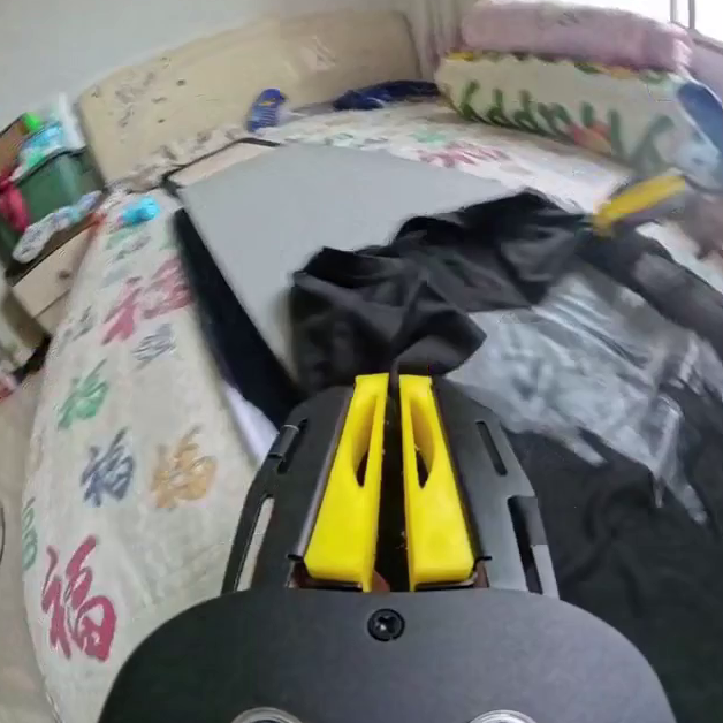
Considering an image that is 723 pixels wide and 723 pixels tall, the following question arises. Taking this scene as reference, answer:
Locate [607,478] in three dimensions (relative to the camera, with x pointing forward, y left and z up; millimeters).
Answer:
(218, -212, -102)

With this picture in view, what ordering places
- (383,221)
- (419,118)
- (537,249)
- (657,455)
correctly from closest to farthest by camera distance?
(657,455)
(537,249)
(383,221)
(419,118)

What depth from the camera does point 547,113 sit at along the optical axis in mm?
908

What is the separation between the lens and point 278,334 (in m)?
0.413

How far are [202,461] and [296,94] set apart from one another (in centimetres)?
256.7

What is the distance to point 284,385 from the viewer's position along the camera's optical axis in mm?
363

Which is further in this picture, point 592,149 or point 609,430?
point 592,149

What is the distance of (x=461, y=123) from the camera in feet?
3.956

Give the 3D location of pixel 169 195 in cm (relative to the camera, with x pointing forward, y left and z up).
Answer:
(116.8, 84.1, 71.3)

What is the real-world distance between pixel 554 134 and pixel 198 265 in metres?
1.336

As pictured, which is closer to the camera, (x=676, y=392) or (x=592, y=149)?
(x=676, y=392)

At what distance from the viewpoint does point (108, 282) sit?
69.9 cm

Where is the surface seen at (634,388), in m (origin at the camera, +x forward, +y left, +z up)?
(0.264, -0.288, -0.027)

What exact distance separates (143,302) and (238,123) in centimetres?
194.0

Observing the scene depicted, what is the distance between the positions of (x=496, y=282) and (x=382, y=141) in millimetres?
979

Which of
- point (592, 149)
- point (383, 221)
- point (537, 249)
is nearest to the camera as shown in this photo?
point (537, 249)

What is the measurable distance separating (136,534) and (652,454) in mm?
530

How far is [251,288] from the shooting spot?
0.500 metres

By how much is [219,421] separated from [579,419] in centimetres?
38.0

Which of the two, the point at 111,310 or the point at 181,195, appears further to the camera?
the point at 181,195

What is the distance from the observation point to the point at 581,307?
0.345m

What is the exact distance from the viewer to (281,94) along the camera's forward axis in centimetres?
179.6

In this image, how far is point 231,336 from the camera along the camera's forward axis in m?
0.437
